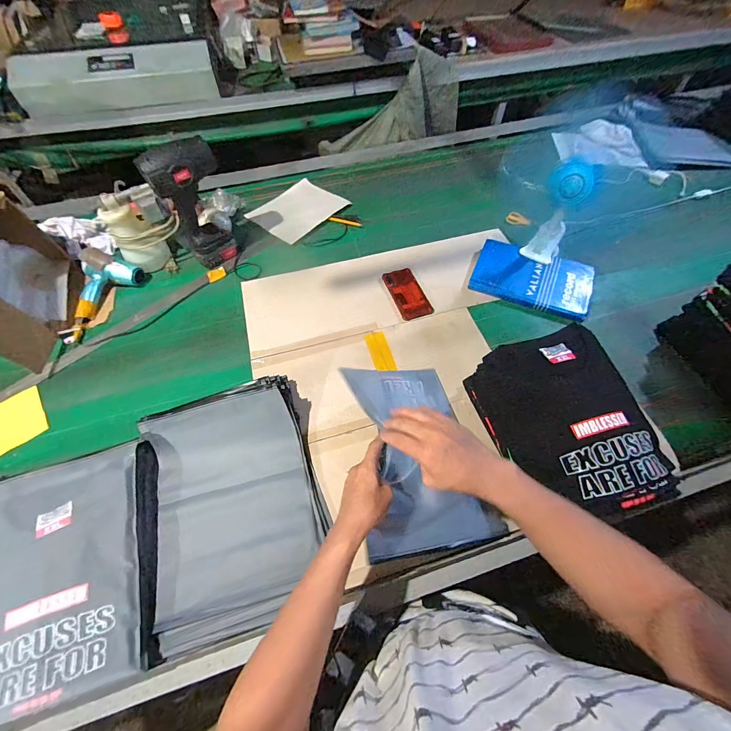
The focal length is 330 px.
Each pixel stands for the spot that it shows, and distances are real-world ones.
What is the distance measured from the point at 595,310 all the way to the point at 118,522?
1.144 metres

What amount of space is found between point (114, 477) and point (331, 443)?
0.372 m

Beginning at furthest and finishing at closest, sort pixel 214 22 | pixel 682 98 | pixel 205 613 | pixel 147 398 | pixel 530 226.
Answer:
pixel 214 22, pixel 682 98, pixel 530 226, pixel 147 398, pixel 205 613

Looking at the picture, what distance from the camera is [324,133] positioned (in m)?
1.679

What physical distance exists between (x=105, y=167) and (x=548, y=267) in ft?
6.625

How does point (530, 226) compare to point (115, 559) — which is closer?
point (115, 559)

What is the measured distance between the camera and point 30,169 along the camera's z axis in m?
1.548

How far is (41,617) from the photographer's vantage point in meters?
0.471

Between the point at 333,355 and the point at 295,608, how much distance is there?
0.497 meters

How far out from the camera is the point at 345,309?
2.767 feet

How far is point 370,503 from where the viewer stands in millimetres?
444

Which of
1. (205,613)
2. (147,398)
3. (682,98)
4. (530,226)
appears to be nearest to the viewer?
(205,613)

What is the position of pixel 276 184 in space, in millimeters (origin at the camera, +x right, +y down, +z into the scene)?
(-296, -602, 1106)

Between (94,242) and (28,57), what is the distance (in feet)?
3.399

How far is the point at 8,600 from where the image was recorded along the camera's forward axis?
47.9cm

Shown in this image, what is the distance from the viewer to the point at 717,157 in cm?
119.6

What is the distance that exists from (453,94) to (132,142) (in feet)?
5.124

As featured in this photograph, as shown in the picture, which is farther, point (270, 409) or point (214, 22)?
point (214, 22)

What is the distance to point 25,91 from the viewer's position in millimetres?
1353

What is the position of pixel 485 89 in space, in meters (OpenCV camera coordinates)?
(0.575, -1.322, 1.595)

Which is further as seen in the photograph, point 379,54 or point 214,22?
point 214,22

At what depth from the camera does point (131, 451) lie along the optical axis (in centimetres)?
59.4

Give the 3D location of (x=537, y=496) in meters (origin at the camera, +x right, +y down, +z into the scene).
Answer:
(0.204, 0.156, 0.396)
